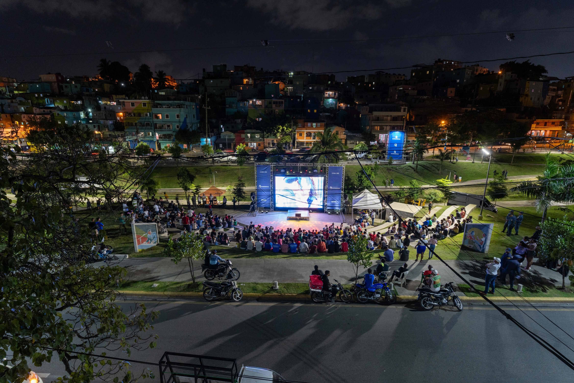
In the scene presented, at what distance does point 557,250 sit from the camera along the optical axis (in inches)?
320

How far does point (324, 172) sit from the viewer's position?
22578 millimetres

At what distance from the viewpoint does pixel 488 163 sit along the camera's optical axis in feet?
119

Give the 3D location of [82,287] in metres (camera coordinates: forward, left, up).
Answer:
(3.97, 2.97, -1.40)

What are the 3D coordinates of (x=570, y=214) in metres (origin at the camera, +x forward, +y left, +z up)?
(17.39, -18.04, -1.43)

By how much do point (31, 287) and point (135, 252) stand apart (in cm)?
1290

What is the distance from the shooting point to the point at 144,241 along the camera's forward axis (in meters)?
14.9

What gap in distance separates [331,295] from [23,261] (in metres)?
9.08

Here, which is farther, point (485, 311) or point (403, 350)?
point (485, 311)

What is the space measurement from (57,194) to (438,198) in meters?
24.8

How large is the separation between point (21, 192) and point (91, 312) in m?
1.93

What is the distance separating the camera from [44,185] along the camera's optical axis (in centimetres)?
393

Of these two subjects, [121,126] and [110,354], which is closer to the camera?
[110,354]

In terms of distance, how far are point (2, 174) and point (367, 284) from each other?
33.2 feet

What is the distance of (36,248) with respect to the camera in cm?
376

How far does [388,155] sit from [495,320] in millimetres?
32428

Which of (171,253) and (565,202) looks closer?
(171,253)

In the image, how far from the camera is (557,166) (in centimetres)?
1416

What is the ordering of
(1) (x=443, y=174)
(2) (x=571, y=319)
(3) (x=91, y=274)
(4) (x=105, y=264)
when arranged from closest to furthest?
(3) (x=91, y=274)
(2) (x=571, y=319)
(4) (x=105, y=264)
(1) (x=443, y=174)

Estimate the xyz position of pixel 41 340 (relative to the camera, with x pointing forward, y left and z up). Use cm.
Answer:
(283, 255, -155)

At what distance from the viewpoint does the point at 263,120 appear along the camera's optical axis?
49.6 m

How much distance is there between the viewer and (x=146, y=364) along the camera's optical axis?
7.13 metres

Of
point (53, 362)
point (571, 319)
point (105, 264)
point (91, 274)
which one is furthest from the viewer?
point (105, 264)
